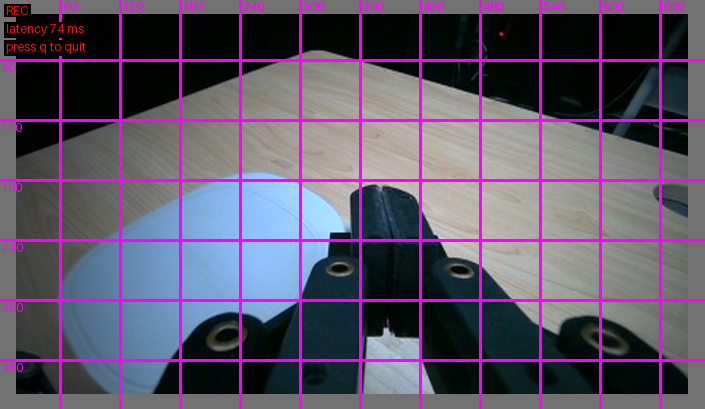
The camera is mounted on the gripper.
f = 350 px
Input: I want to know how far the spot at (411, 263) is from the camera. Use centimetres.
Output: Approximately 7.9 centimetres
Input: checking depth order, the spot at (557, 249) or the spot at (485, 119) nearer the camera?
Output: The spot at (557, 249)
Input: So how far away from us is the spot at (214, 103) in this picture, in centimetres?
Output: Approximately 46.3 centimetres
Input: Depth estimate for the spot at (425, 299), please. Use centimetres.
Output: Approximately 7.9 centimetres
